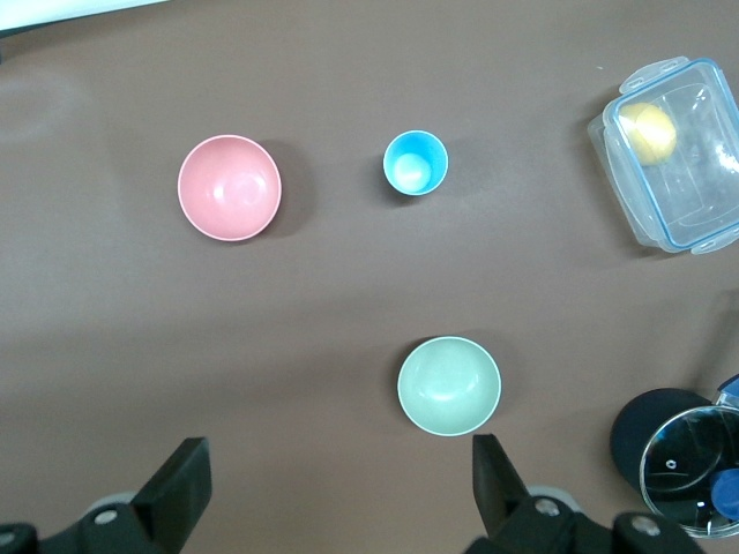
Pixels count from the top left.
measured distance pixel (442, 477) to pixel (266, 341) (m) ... 0.325
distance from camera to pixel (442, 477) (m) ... 0.651
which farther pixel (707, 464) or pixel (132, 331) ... pixel (132, 331)
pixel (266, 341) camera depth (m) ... 0.642
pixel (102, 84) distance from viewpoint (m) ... 0.619
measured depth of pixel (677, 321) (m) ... 0.615
